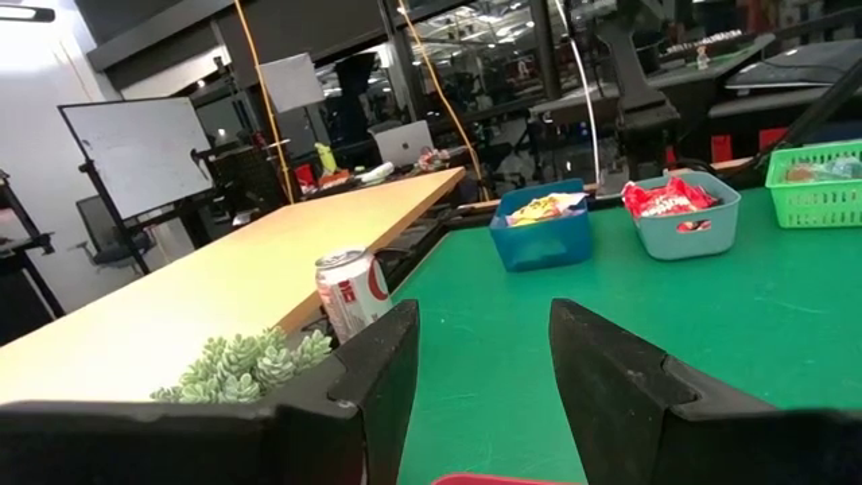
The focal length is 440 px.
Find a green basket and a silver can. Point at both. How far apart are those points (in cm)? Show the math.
Green basket: pixel (818, 204), depth: about 46.0 cm
Silver can: pixel (352, 282), depth: about 41.9 cm
Gap across the image: about 49.5 cm
Depth gap = 46.0 - 41.9 = 4.1 cm
Distance = sqrt(gap across the image^2 + depth gap^2) = sqrt(49.5^2 + 4.1^2) = 49.7 cm
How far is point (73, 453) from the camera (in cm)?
3.8
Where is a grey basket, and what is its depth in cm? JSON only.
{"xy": [671, 244], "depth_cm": 48.2}
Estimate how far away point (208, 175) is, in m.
2.221
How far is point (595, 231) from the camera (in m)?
0.638
